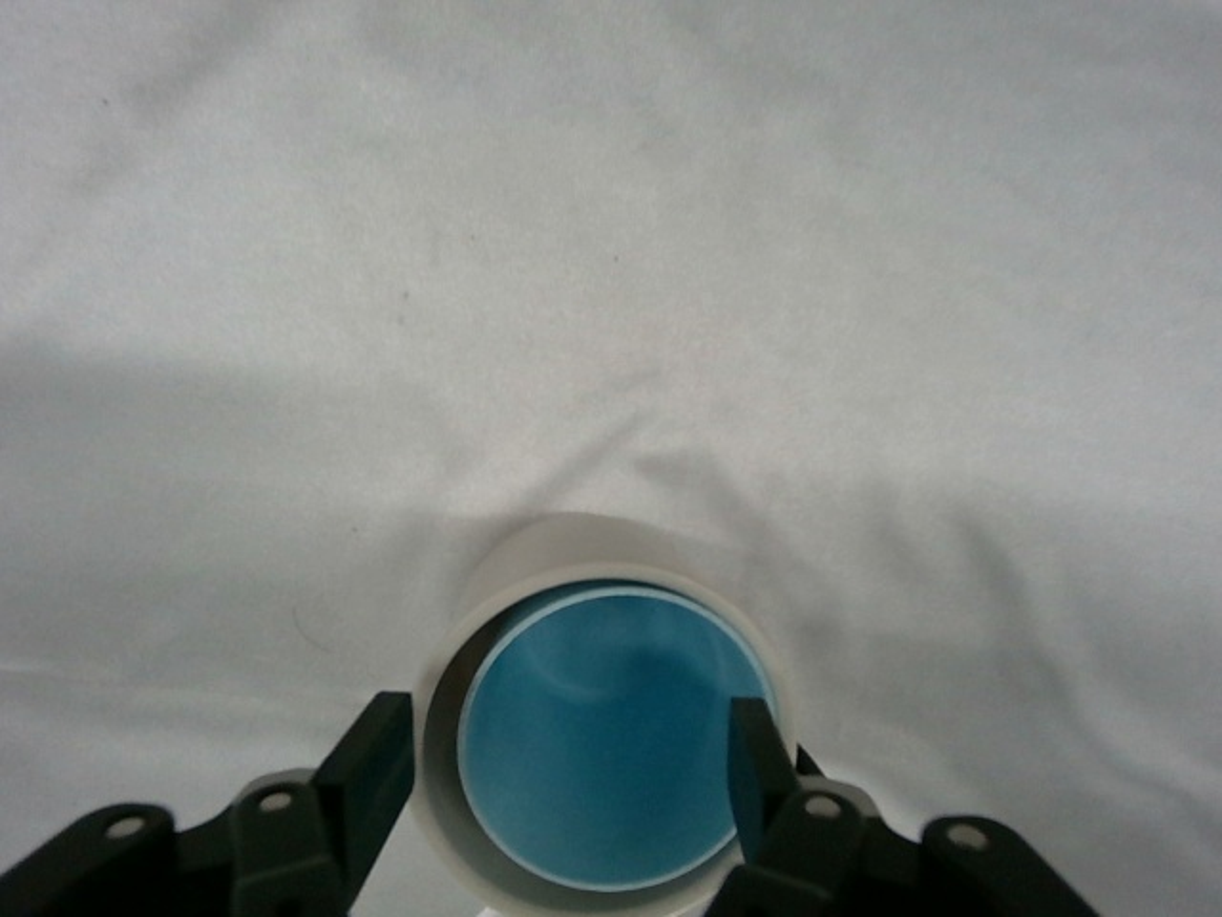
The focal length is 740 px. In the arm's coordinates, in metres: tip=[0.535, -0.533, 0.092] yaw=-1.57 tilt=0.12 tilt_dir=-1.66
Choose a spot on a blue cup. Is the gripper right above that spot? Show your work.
Blue cup: pixel (596, 707)
Where the gripper would land: (558, 641)
Error right in the image ~ 0.011 m
Error up in the image ~ -0.019 m
Image right, in the arm's axes = (cos(yaw), sin(yaw)) = (cos(-1.57), sin(-1.57)) = (0.001, -1.000)
Image up, in the arm's axes = (-sin(yaw), cos(yaw)) = (1.000, 0.001)
Move = error right * image right + error up * image up = 0.011 * (0.001, -1.000) + (-0.019) * (1.000, 0.001) = (-0.019, -0.011) m
Target = tip + move = (0.535, -0.533) + (-0.019, -0.011) = (0.516, -0.544) m
Length of the move = sqrt((-0.019)**2 + (-0.011)**2) = 0.022 m
Lined up (within 0.02 m)? 0.022 >= 0.02, so no
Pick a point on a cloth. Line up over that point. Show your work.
Cloth: pixel (829, 291)
Where the gripper would land: (558, 641)
Error right in the image ~ 0.096 m
Error up in the image ~ 0.112 m
Image right, in the arm's axes = (cos(yaw), sin(yaw)) = (cos(-1.57), sin(-1.57)) = (0.001, -1.000)
Image up, in the arm's axes = (-sin(yaw), cos(yaw)) = (1.000, 0.001)
Move = error right * image right + error up * image up = 0.096 * (0.001, -1.000) + 0.112 * (1.000, 0.001) = (0.112, -0.096) m
Target = tip + move = (0.535, -0.533) + (0.112, -0.096) = (0.647, -0.629) m
Length of the move = sqrt(0.112**2 + (-0.096)**2) = 0.148 m
Already lined up (within 0.02 m)? 0.148 >= 0.02, so no
